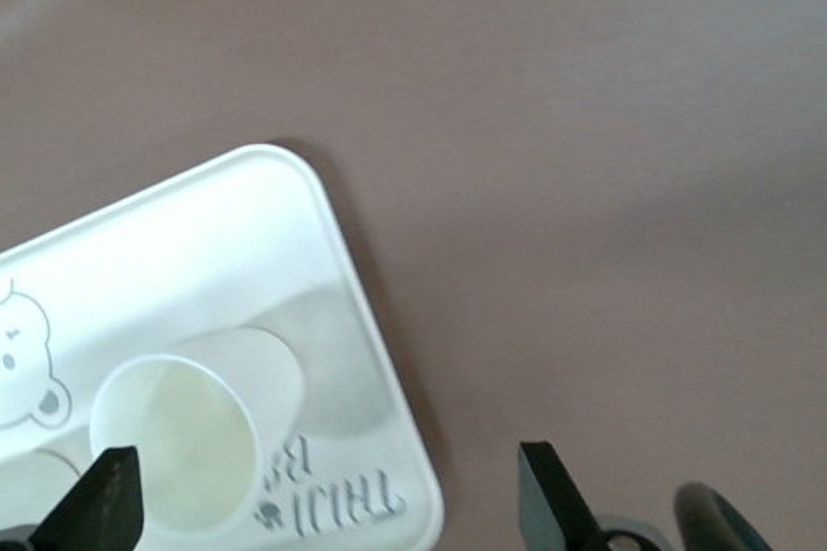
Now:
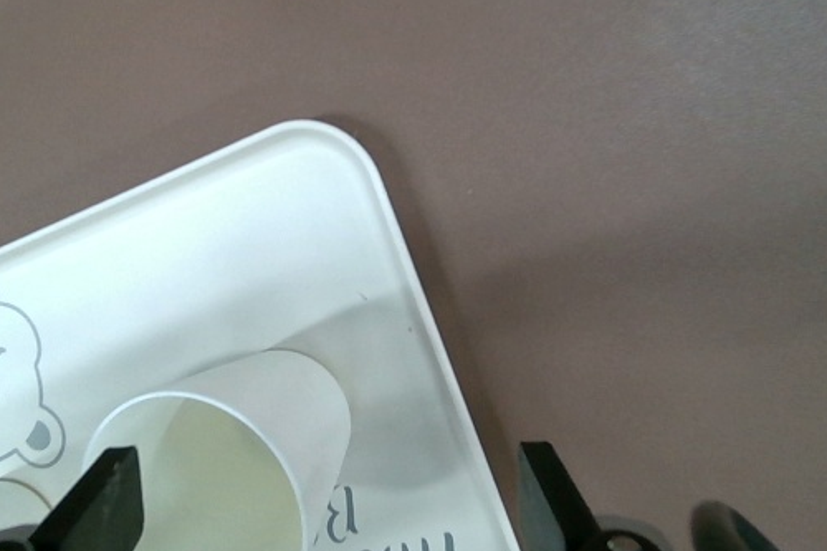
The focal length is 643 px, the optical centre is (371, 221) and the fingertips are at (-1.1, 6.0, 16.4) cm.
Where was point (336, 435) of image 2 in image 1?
[291, 394]
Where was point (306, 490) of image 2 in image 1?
[265, 436]
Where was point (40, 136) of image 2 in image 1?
[46, 155]
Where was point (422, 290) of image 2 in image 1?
[358, 279]
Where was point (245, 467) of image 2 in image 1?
[216, 415]
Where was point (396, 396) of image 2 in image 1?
[339, 362]
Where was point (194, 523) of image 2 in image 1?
[173, 459]
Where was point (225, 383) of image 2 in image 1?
[202, 351]
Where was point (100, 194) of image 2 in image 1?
[98, 203]
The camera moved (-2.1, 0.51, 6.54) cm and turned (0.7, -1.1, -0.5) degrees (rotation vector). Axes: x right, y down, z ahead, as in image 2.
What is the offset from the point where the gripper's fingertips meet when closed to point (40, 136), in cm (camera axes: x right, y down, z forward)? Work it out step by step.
Same point in image 1: (46, 155)
Lens distortion: small
Without the rotation = (46, 155) rotated by (-0.7, 1.1, 0.5) degrees = (62, 161)
Shift in y = 161 - 136 = 25 px
Pixels from centre = 161 - 221 = -60 px
Depth = (focal length × move down - pixels from centre × move ahead) / shift = (643 × 0.51 - (-60) × 6.54) / 25 = (327.93 - (-392.4)) / 25 = 720.33 / 25 = 28.8 cm
Right of the camera ≈ -15.0 cm
Down from the camera ≈ -3.8 cm
From the fingertips = (right, down, depth) - fingertips = (-15.0, -3.8, 28.8) - (-1.1, 6.0, 16.4) = (-13.9, -9.8, 12.4) cm
Between the fingers? no
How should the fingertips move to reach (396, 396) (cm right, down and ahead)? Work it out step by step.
Same point in image 1: (339, 362)
Lens distortion: small
Without the rotation = (339, 362) rotated by (-0.7, 1.1, 0.5) degrees = (350, 370)
Shift in x = 350 - 396 = -46 px
Pixels from centre = 350 - 371 = -21 px
Depth = (focal length × move right - pixels from centre × move ahead) / shift = (643 × (-2.1) - (-21) × 6.54) / (-46) = (-1350.3 - (-137.34)) / (-46) = -1212.96 / (-46) = 26.4 cm
Right of the camera = (x - centre x) × depth / focal length = (396 - 371) × 26.4 / 643 = 1.0 cm
Down from the camera = (y - centre y) × depth / focal length = (396 - 221) × 26.4 / 643 = 7.2 cm
From the fingertips = (right, down, depth) - fingertips = (1.0, 7.2, 26.4) - (-1.1, 6.0, 16.4) = (2.1, 1.2, 10.0) cm
Between the fingers? no
